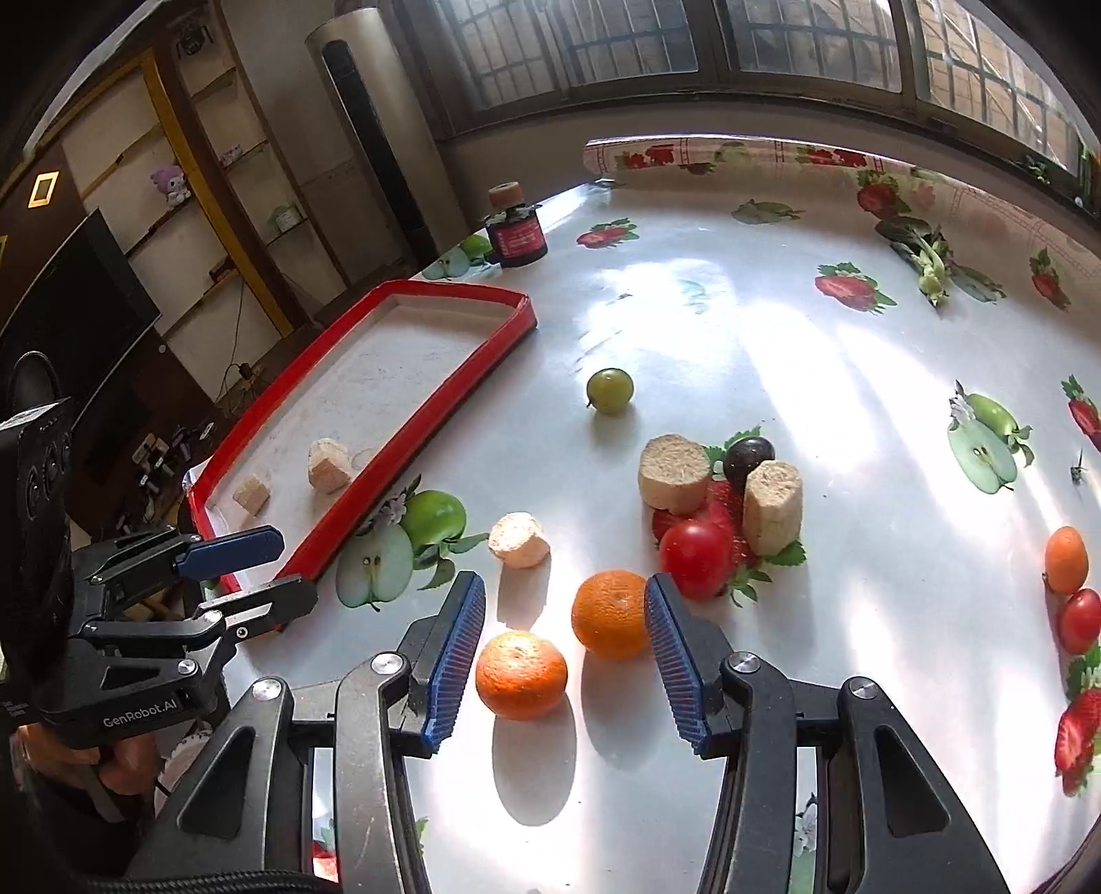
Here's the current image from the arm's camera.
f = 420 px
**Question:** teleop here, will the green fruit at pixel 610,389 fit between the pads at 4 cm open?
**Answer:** yes

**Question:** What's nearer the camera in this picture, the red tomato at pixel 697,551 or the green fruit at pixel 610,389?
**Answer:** red tomato

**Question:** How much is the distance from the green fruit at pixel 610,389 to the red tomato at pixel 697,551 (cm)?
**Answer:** 11.3

